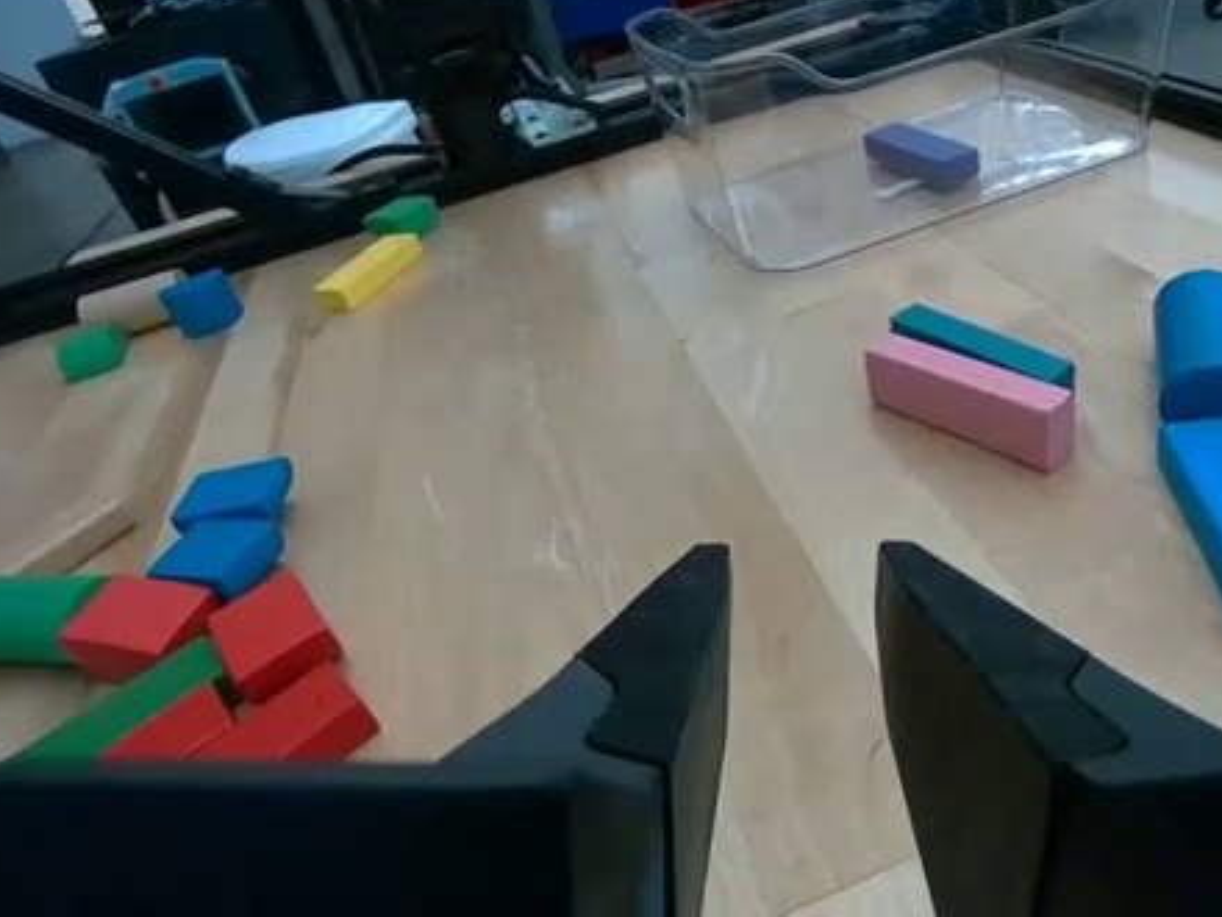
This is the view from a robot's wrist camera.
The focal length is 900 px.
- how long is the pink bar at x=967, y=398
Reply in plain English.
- It's 75 millimetres long.
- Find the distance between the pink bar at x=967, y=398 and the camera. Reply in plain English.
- About 298 millimetres.
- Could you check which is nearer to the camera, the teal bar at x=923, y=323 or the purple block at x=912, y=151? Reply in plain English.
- The teal bar is nearer.
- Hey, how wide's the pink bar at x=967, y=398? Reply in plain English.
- Around 25 millimetres across.
